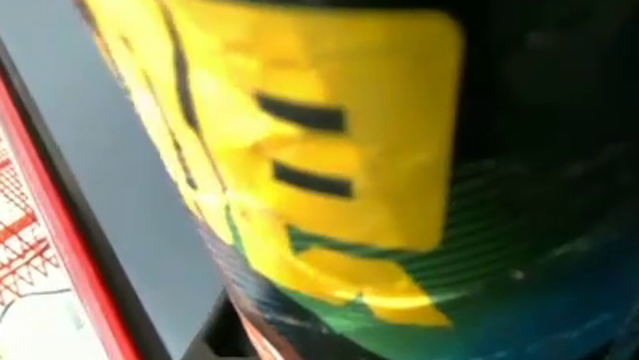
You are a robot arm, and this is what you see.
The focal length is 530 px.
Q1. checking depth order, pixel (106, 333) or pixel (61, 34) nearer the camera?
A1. pixel (106, 333)

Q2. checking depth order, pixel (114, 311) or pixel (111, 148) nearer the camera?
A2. pixel (114, 311)

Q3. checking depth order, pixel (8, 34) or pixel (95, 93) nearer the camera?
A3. pixel (95, 93)

